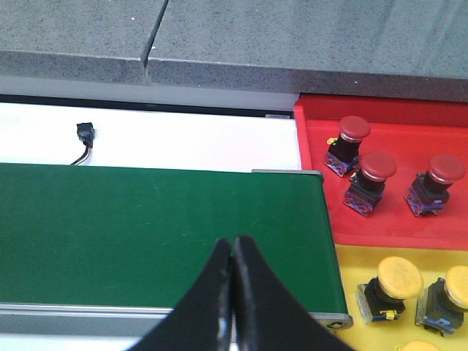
(1) Could you estimate how far the yellow button near <400, 278> is from the camera? Use cm.
Solution: The camera is 31cm from the yellow button near <400, 278>.
(2) Could you estimate how far the red tray near <412, 129> is from the camera? Use cm.
Solution: The camera is 55cm from the red tray near <412, 129>.
(3) Could you estimate how far the yellow tray near <358, 261> is from the camera? Use cm.
Solution: The camera is 39cm from the yellow tray near <358, 261>.
(4) Measure the straight-line distance from the yellow button near <400, 278> to the yellow tray near <358, 261>. Use cm.
Solution: It comes to 8cm.
